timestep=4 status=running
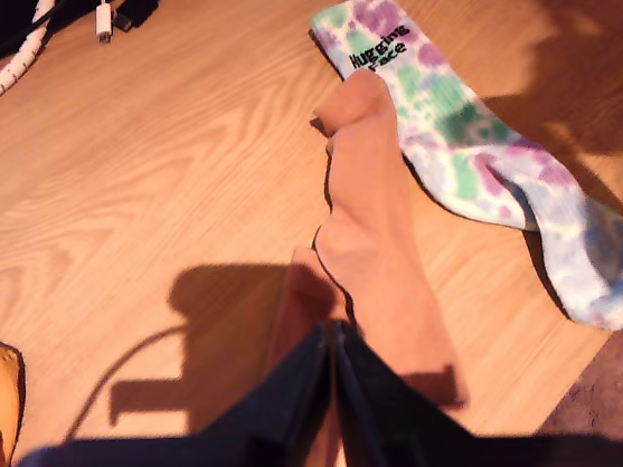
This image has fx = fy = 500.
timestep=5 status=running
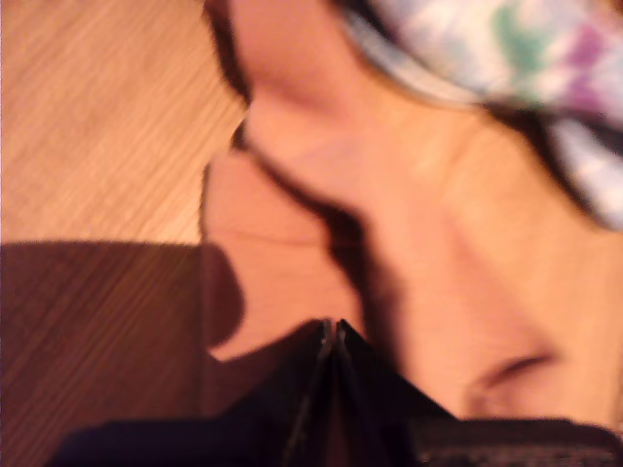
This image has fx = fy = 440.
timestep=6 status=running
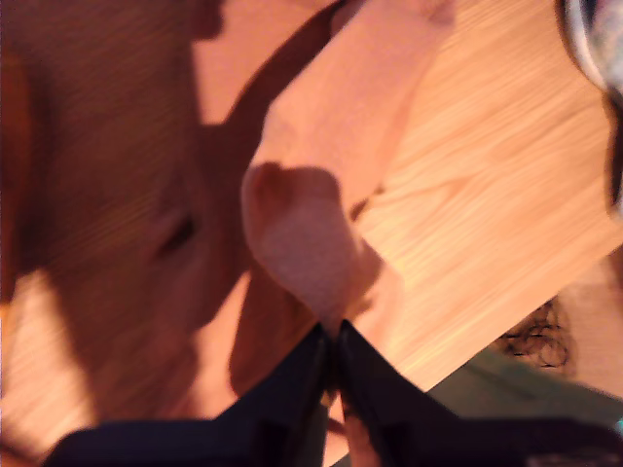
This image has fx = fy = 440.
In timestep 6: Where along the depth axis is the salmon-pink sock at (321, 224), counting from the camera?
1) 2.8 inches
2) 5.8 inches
2) 5.8 inches

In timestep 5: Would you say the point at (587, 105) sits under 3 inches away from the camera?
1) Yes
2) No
2) No

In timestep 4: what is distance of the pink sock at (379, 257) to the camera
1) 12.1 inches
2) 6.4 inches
1) 12.1 inches

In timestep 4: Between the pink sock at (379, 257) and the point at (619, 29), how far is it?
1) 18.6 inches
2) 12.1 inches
2) 12.1 inches

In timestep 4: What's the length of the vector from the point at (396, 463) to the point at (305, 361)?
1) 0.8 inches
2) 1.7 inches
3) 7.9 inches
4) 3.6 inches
2) 1.7 inches

